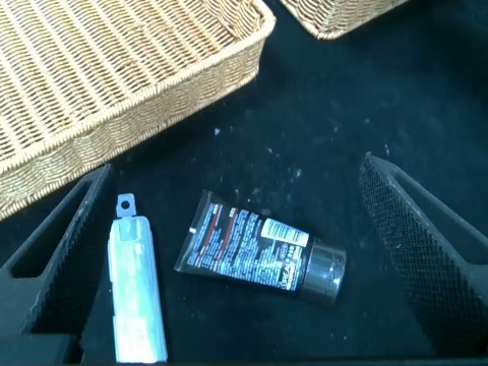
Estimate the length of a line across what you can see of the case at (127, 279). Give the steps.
Physical span ≈ 3.7 cm
Edges: (110, 281), (157, 276)
Span in pixels = sqrt((157 - 110)^2 + (281 - 276)^2) = 47 px
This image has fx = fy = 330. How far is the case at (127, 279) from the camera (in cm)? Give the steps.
Distance = focal length * physical span / span in pixels = 330 * 3.7 / 47 = 26.0 cm
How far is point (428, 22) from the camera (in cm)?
41.4
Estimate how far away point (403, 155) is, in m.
0.34
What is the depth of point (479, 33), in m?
0.41
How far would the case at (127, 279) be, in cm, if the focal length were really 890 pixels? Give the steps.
Distance = focal length * physical span / span in pixels = 890 * 3.7 / 47 = 70.1 cm
